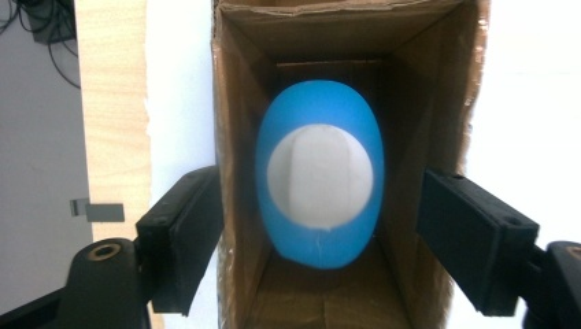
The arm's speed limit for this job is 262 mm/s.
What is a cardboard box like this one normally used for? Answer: Storing or shipping things
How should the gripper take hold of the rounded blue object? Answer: Gently, by its two long sides
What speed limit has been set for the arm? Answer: The arm's speed limit is 262 mm/s.
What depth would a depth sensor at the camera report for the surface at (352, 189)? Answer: about 11.0 centimetres
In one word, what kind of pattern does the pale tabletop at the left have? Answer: Woodgrain
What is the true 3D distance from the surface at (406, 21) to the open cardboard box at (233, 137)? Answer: about 9.1 centimetres
